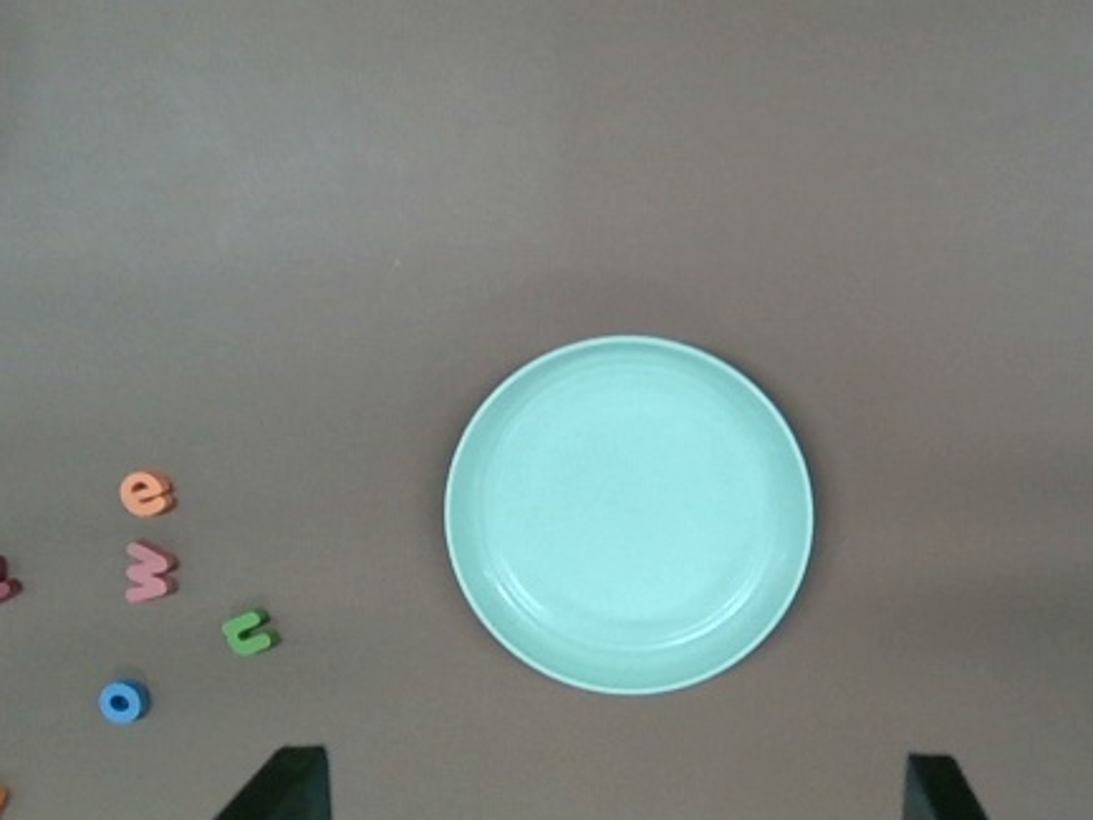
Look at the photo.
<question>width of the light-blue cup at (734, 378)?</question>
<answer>no light-blue cup in view</answer>
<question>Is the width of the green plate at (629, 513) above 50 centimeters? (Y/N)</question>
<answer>N</answer>
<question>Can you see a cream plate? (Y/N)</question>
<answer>N</answer>
